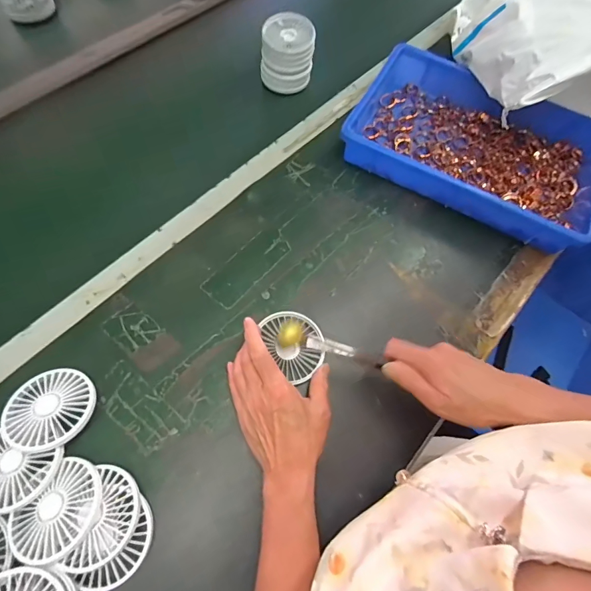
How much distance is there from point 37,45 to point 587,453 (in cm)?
102.5

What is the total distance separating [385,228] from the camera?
54.5 centimetres

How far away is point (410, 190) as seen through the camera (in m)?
0.563

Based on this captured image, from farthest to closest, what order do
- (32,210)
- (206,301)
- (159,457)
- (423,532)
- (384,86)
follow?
1. (32,210)
2. (384,86)
3. (206,301)
4. (159,457)
5. (423,532)

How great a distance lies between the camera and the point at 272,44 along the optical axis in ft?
2.047

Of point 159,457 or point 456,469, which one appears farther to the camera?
point 159,457

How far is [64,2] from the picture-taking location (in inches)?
29.03

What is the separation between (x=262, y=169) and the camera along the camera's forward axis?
56.9cm

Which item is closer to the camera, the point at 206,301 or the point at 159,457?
the point at 159,457

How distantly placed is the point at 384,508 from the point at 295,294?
0.270 m

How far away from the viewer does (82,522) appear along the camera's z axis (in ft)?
1.151

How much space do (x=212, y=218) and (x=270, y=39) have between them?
0.345 meters

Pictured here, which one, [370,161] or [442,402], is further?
[370,161]

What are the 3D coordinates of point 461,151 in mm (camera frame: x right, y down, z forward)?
(265, -231, 598)

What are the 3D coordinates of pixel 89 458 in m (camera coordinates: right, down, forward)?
(-0.213, 0.169, 0.389)

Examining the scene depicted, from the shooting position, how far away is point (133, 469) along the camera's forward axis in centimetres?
39.8

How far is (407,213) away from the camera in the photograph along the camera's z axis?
0.556 meters

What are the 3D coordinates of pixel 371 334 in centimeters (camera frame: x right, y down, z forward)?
(9.7, 4.9, 48.2)

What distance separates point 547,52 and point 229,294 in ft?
1.704

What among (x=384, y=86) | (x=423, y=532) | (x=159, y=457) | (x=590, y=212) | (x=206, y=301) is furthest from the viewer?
(x=384, y=86)

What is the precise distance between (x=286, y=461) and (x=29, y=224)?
70.8 cm

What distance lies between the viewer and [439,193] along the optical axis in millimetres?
541

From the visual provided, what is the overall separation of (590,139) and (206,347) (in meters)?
0.660
